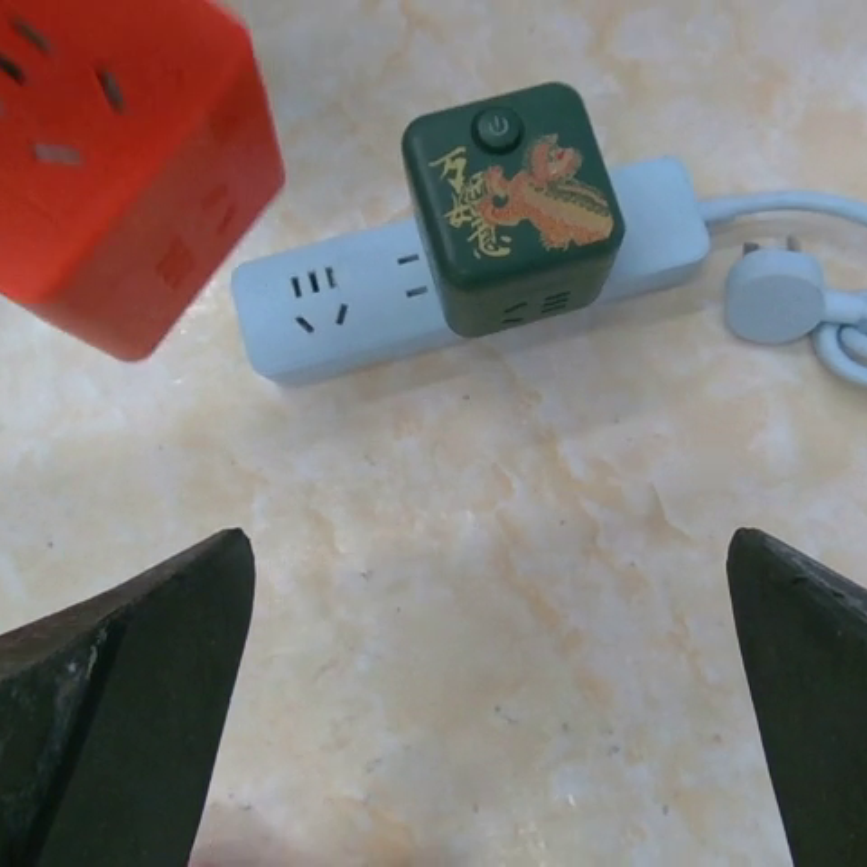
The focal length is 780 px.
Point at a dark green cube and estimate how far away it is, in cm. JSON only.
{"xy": [521, 224], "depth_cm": 22.5}
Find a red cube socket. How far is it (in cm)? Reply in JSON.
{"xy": [47, 127], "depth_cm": 12.0}
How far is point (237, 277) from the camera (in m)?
0.282
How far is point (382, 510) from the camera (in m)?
0.297
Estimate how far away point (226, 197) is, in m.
0.148
